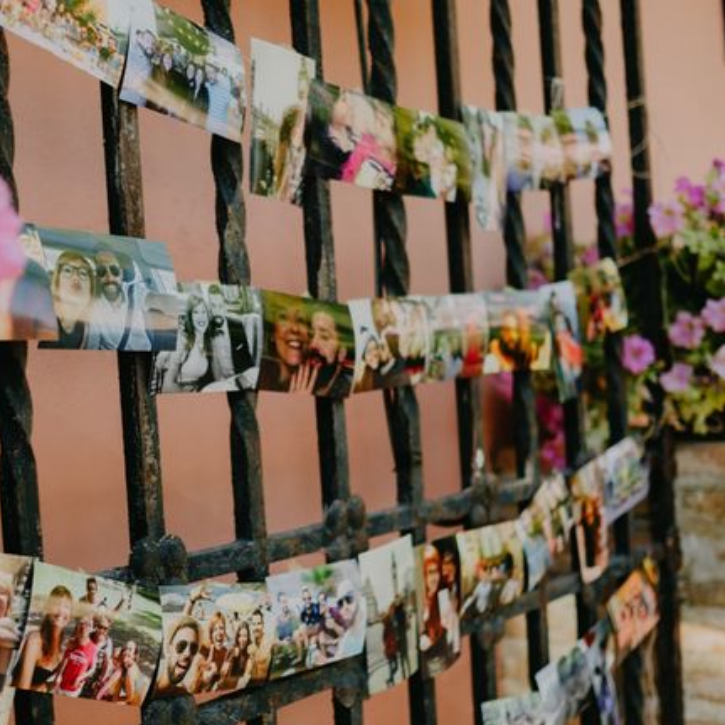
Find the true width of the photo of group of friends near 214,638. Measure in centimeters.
13 centimetres

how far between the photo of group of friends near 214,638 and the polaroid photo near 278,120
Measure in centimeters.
49 centimetres

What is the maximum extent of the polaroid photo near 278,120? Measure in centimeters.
14 centimetres

